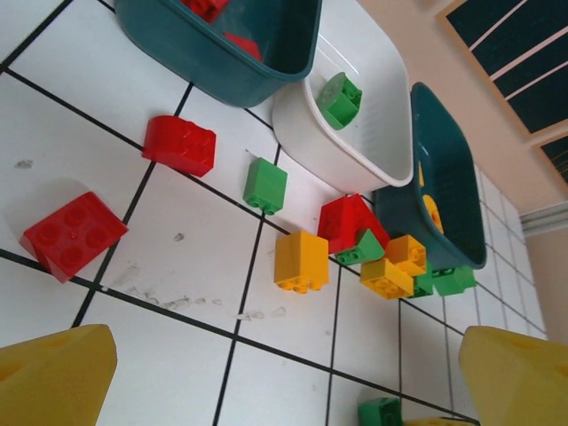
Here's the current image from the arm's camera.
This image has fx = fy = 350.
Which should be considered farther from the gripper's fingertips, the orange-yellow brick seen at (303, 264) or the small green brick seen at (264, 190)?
the small green brick

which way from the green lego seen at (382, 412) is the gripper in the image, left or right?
left

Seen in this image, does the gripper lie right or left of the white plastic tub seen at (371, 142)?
left

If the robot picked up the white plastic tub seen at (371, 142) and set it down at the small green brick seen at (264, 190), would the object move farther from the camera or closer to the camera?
closer

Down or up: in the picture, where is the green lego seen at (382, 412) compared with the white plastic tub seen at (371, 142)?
down

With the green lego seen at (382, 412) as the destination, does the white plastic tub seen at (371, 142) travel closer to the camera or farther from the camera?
closer

